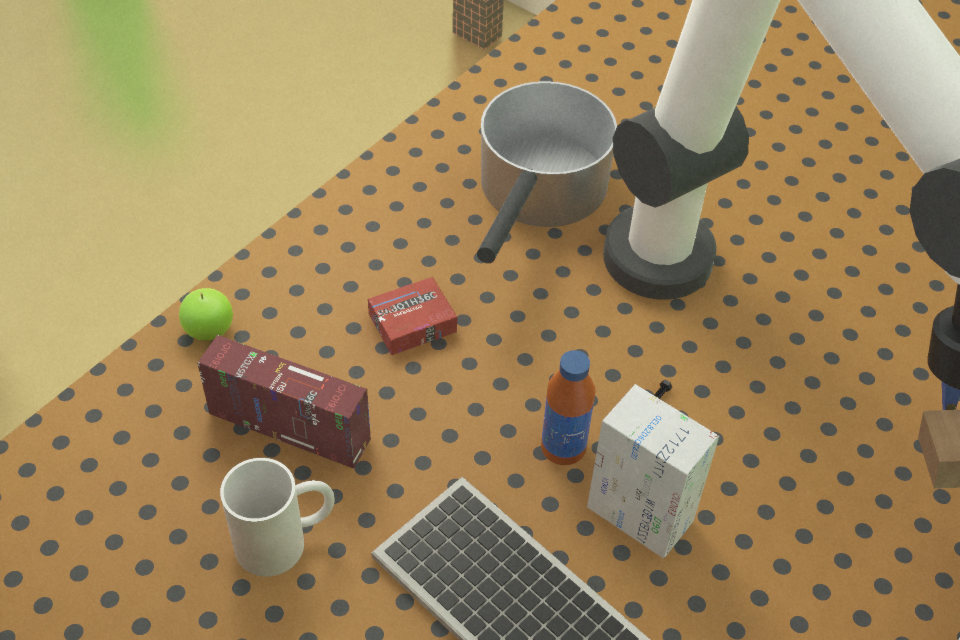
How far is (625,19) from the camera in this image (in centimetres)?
188.1

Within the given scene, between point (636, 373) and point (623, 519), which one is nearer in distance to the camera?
point (623, 519)

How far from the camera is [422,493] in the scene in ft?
4.455

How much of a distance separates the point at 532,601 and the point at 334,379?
1.001 feet

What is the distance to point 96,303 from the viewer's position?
98.09 inches

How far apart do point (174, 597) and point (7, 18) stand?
2.187 meters

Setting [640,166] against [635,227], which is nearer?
[640,166]

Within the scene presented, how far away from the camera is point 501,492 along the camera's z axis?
1.361m

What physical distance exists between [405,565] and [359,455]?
148 millimetres

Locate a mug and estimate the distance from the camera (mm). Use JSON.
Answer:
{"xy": [262, 498], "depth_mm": 1304}

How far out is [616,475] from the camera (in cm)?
127.3

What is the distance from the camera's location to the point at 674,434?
1220mm

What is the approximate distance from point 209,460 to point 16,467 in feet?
0.670

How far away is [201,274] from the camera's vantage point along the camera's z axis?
2546 millimetres

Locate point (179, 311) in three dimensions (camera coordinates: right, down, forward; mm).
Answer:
(-343, -10, 1457)

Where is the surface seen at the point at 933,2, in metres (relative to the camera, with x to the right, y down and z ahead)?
(0.684, -0.479, 1.926)

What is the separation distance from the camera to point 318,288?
5.038ft

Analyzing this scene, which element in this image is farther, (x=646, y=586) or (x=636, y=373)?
(x=636, y=373)

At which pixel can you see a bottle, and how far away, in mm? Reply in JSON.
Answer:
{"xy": [568, 410], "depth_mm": 1306}
